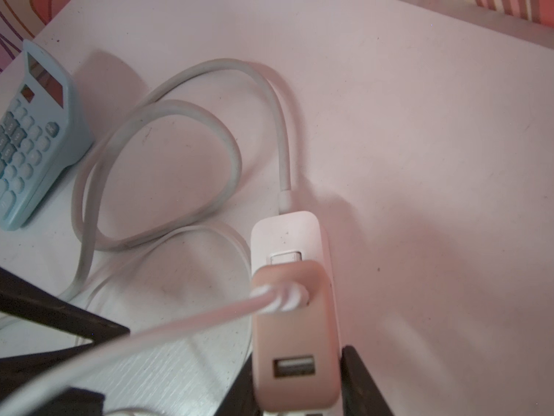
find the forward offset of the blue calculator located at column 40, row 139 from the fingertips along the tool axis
0.167 m
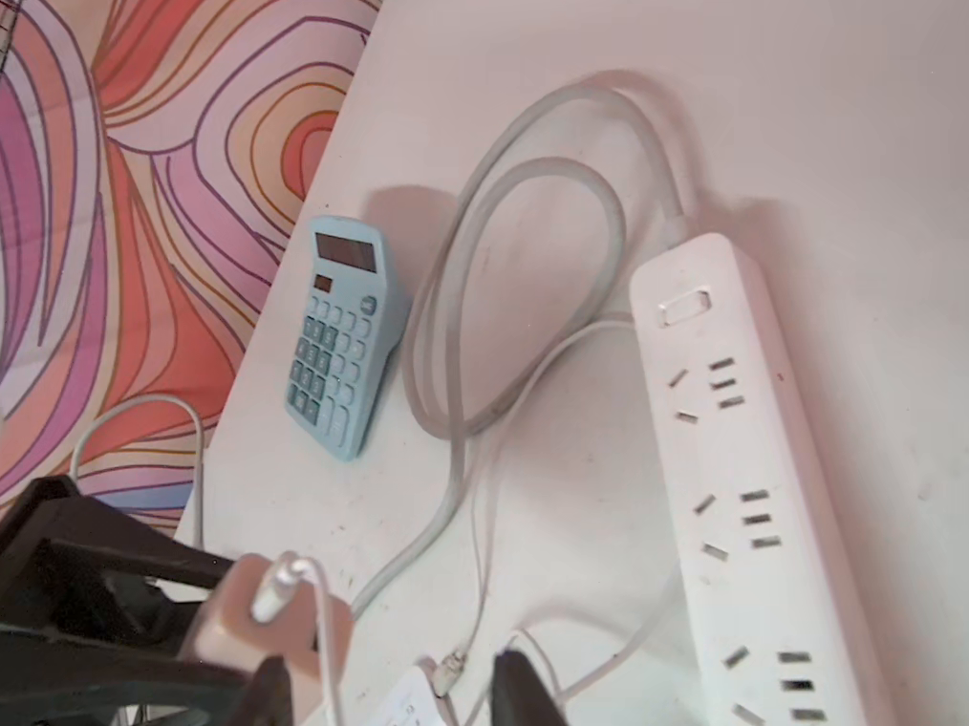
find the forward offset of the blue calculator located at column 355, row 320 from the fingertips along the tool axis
0.328 m
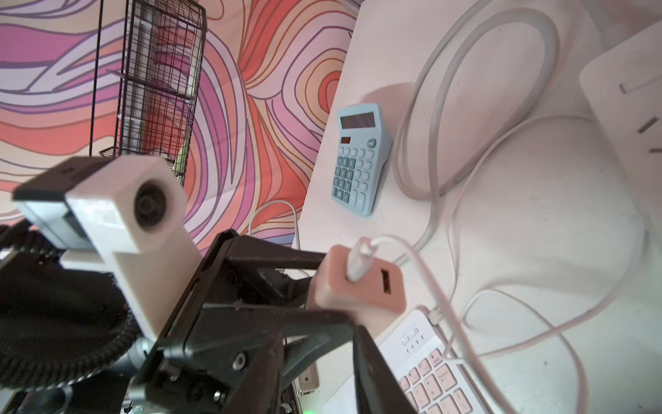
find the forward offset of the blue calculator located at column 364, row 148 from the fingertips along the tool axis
0.281 m
